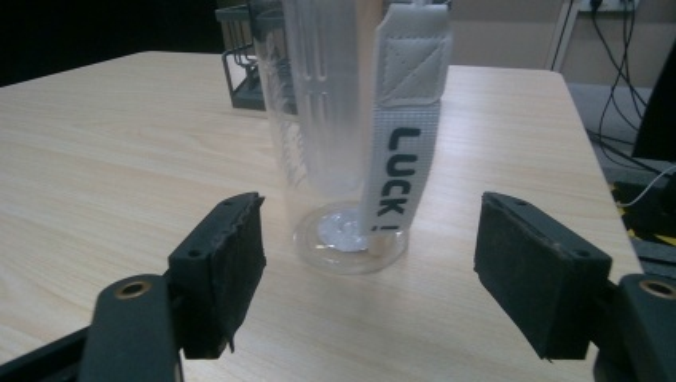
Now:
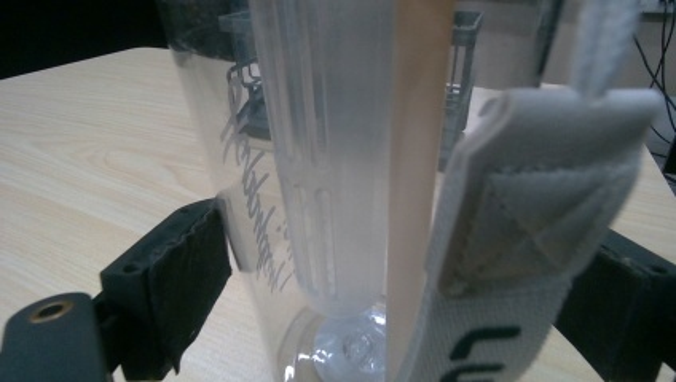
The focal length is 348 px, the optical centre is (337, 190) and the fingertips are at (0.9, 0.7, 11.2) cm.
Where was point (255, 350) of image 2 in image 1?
[281, 233]
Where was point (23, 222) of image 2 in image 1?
[85, 175]
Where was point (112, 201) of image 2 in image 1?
[152, 159]
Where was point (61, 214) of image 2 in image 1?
[113, 168]
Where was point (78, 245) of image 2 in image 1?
[134, 186]
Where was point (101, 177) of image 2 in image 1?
[138, 144]
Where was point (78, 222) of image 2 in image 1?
[129, 172]
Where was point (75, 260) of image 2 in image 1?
[135, 194]
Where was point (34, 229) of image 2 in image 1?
[96, 179]
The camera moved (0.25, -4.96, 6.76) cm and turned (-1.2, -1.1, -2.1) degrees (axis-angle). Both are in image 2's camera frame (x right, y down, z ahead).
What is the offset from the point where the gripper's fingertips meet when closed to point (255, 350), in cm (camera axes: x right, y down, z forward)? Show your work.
In image 1: (281, 233)
Lens distortion: small
Without the rotation = (281, 233) rotated by (1.2, 1.1, 2.1) degrees = (287, 224)
Parallax in y = 224 − 350 = -126 px
Pixels from centre = 224 − 190 = 34 px
Depth = (focal length × move down − pixels from centre × move ahead) / parallax = (348 × (-4.96) − 34 × 6.76) / (-126) = (-1726.08 − 229.84) / (-126) = -1955.92 / (-126) = 15.5 cm
Right of the camera = (x − centre x) × depth / focal length = (255 − 337) × 15.5 / 348 = -3.7 cm
Down from the camera = (y − centre y) × depth / focal length = (350 − 190) × 15.5 / 348 = 7.1 cm
From the fingertips = (right, down, depth) − fingertips = (-3.7, 7.1, 15.5) − (0.9, 0.7, 11.2) = (-4.6, 6.4, 4.3) cm
Between the fingers? no
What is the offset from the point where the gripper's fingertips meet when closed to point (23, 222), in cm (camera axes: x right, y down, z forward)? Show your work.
In image 1: (85, 175)
Lens distortion: small
Without the rotation = (85, 175) rotated by (1.2, 1.1, 2.1) degrees = (96, 159)
Parallax in x = 96 − 23 = 73 px
Pixels from centre = 96 − 337 = -241 px
Depth = (focal length × move right − pixels from centre × move ahead) / parallax = (348 × 0.25 − (-241) × 6.76) / 73 = (87 − (-1629.16)) / 73 = 1716.16 / 73 = 23.5 cm
Right of the camera ≈ -21.5 cm
Down from the camera ≈ 2.2 cm
From the fingertips = (right, down, depth) − fingertips = (-21.5, 2.2, 23.5) − (0.9, 0.7, 11.2) = (-22.4, 1.5, 12.3) cm
Between the fingers? no
